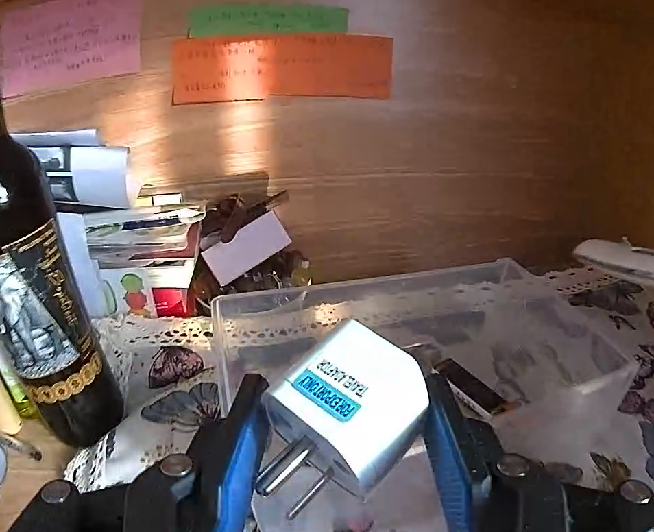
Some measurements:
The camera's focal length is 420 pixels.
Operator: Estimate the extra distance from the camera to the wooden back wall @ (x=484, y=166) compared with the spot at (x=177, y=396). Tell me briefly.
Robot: I'd say 15.7 centimetres.
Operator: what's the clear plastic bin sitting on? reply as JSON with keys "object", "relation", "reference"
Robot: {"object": "clear plastic bin", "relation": "on", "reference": "patterned cloth"}
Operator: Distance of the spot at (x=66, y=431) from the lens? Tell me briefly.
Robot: Somewhere near 24.6 centimetres.
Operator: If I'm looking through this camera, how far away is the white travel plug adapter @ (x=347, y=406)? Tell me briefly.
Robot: It's roughly 9.1 centimetres from the lens.
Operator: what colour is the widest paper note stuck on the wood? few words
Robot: orange
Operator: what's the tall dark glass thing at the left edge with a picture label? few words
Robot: a wine bottle
